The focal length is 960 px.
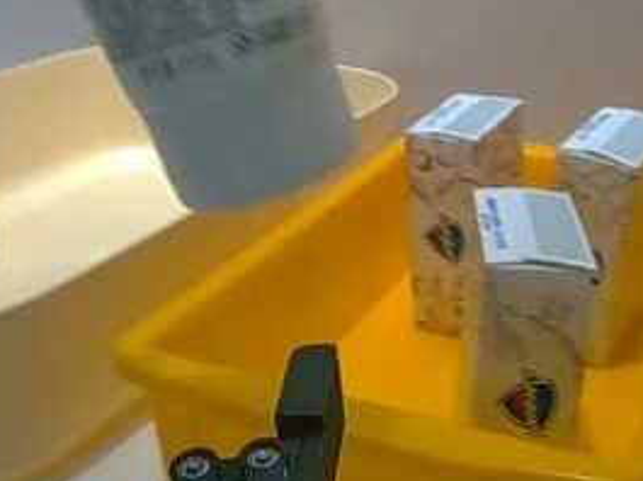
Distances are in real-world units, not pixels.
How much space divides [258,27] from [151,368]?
138mm

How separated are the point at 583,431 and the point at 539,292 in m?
0.11

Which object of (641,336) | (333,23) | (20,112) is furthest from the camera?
(20,112)

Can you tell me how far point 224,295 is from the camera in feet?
1.19

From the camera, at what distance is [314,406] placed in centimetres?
16.0

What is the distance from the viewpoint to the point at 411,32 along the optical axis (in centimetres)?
56.8

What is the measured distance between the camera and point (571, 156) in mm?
375

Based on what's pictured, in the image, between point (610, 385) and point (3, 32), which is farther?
point (3, 32)

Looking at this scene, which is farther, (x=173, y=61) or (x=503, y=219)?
(x=503, y=219)

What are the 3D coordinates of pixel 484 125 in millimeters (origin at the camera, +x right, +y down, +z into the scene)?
(71, -50, 410)

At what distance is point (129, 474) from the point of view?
1.248 feet

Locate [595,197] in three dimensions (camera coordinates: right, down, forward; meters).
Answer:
(0.111, -0.017, 0.375)

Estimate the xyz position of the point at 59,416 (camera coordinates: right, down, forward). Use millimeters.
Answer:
(-94, 64, 375)

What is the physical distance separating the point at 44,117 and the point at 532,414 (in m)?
0.44

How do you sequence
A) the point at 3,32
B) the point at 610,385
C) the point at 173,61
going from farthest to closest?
the point at 3,32
the point at 610,385
the point at 173,61

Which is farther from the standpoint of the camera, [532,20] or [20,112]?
[20,112]

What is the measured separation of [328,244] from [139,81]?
21.6 centimetres

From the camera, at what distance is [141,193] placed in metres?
0.64

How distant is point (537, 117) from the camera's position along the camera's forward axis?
544mm

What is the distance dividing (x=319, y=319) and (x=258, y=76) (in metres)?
0.23

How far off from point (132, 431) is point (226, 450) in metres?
0.11

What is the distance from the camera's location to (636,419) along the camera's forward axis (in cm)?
37.4

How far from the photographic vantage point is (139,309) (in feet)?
1.29
